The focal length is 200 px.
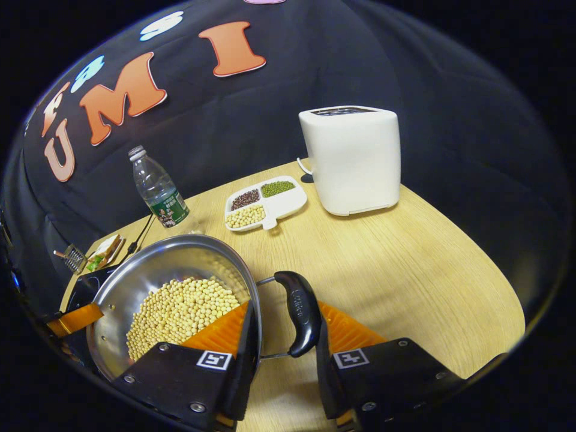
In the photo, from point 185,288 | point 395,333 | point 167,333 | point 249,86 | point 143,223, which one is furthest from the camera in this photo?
point 143,223

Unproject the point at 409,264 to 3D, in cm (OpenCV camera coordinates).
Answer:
(13.8, 6.0, 17.9)

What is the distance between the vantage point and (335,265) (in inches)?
8.23

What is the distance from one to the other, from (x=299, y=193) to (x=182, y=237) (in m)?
0.206

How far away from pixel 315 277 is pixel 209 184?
505mm

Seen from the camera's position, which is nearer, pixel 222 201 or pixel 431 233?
pixel 431 233

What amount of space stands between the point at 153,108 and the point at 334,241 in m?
0.627

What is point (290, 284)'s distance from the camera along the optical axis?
0.435 ft

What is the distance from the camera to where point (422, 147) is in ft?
1.610

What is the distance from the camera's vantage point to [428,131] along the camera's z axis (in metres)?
0.436

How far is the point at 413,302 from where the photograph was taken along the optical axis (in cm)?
14.1

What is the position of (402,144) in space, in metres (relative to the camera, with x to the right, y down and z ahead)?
(0.401, -0.285, 0.541)

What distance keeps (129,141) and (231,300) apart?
0.620 m

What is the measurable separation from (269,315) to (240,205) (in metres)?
0.245

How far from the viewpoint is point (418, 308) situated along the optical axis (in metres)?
0.134

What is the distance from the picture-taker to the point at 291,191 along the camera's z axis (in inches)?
13.33

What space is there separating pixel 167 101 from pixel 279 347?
67.2cm

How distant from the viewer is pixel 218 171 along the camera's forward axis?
0.555 metres

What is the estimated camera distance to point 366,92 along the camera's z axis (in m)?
0.450

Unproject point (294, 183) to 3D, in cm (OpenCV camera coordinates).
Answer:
(1.4, -7.2, 36.8)

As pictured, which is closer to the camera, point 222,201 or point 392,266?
point 392,266

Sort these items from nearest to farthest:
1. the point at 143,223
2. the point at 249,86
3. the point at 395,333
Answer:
1. the point at 395,333
2. the point at 249,86
3. the point at 143,223

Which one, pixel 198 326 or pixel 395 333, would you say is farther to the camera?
pixel 198 326
